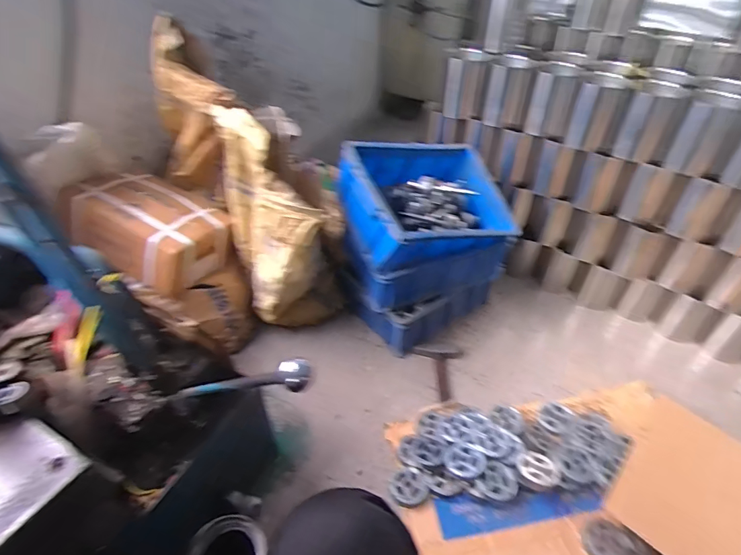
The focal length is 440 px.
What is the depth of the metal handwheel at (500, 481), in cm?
92.0
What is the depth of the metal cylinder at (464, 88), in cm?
132.7
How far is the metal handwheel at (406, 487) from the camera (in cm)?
94.8
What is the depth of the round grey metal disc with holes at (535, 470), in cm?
92.9
